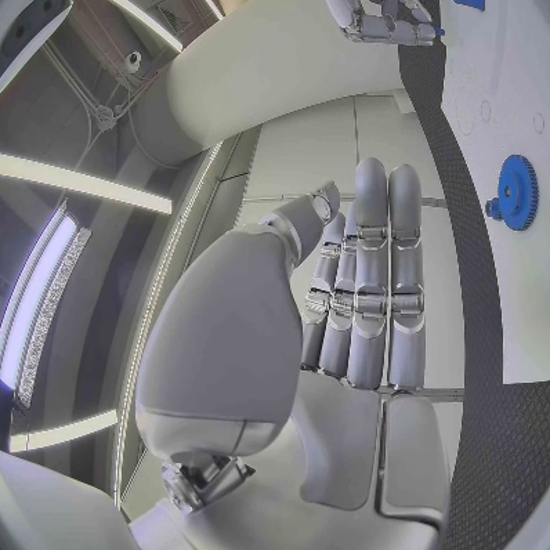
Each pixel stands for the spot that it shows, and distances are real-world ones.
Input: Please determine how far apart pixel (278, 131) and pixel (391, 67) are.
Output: 49.7 inches.
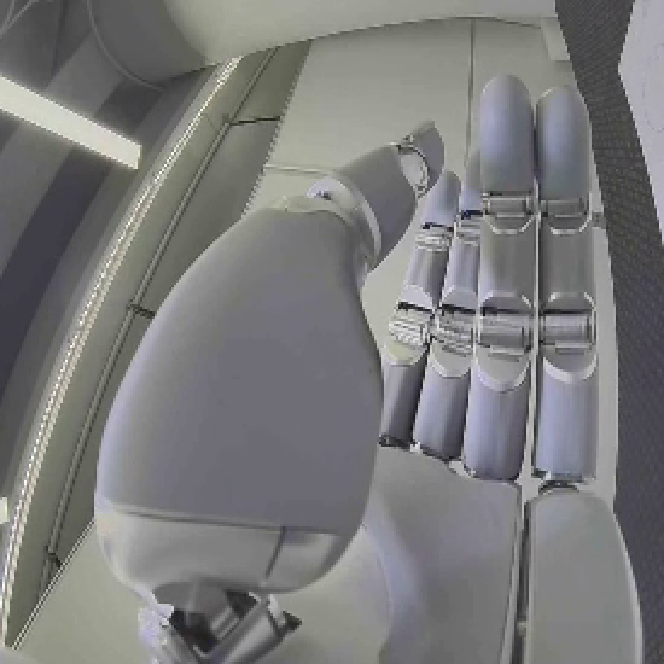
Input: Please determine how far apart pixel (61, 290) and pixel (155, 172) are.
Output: 27.9 inches.
